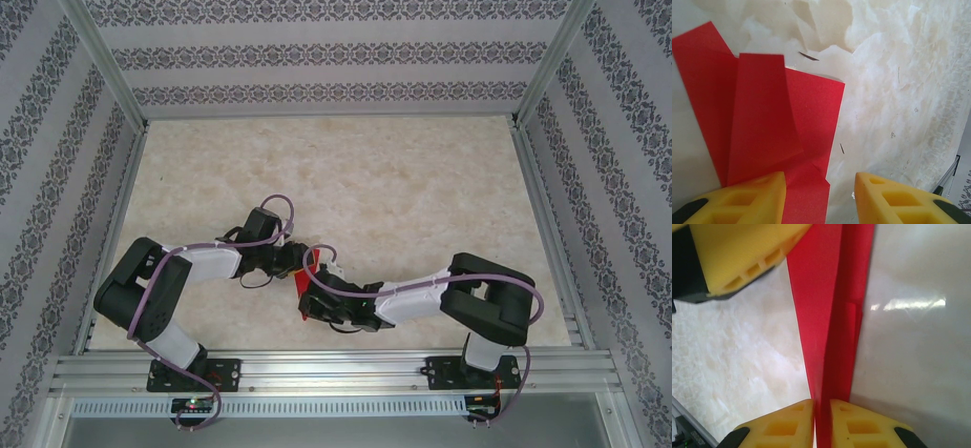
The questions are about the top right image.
Judging from the image, how far is the red paper @ (765,116) from the spot at (784,204)?
Approximately 5.1 cm
Judging from the image, how far is the spot at (853,170) from the spot at (810,60)?
Approximately 9.3 cm
Judging from the image, how far is the spot at (840,83) from the spot at (952,55)?
Approximately 23.3 cm
